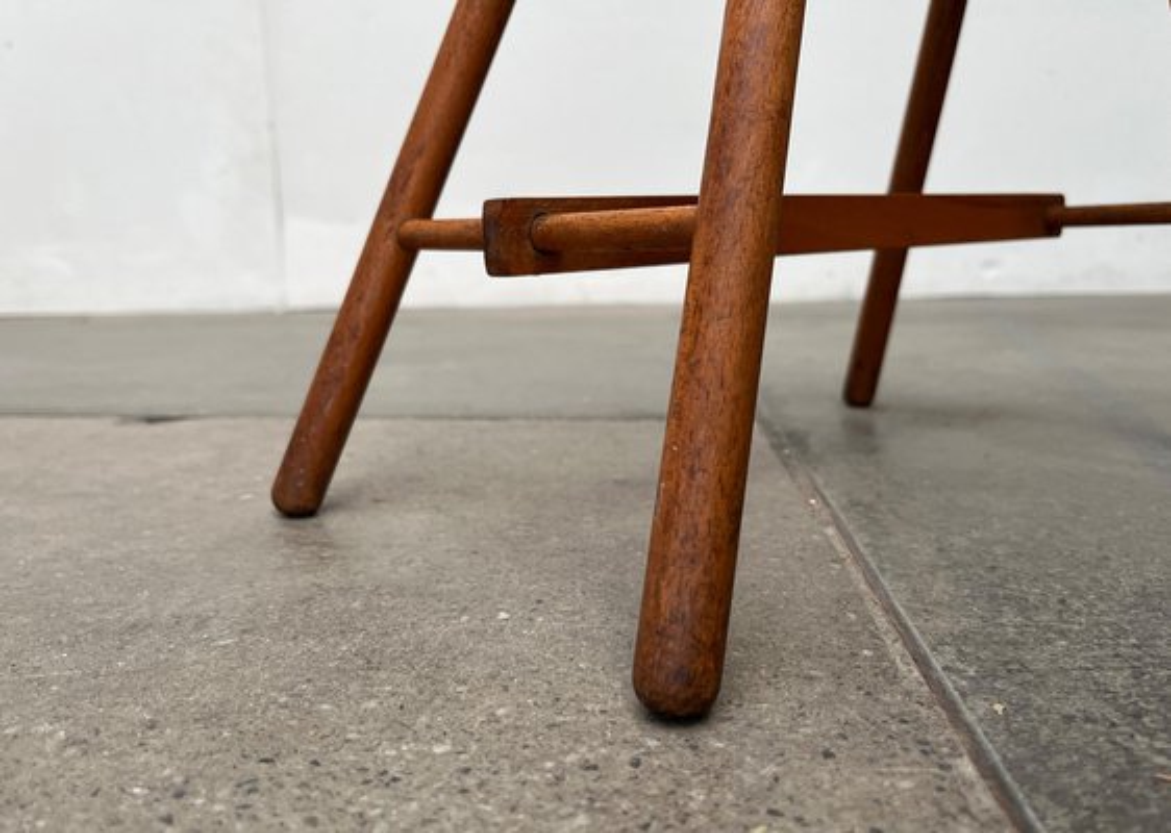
Estimate how far from the lens the rounded leg tip near (676, 698) is. In centimetres, please. Leave out the unit. -> 59.9
The rounded leg tip near (676, 698) — real length? In centimetres, please. Leave out the unit. -> 2.9
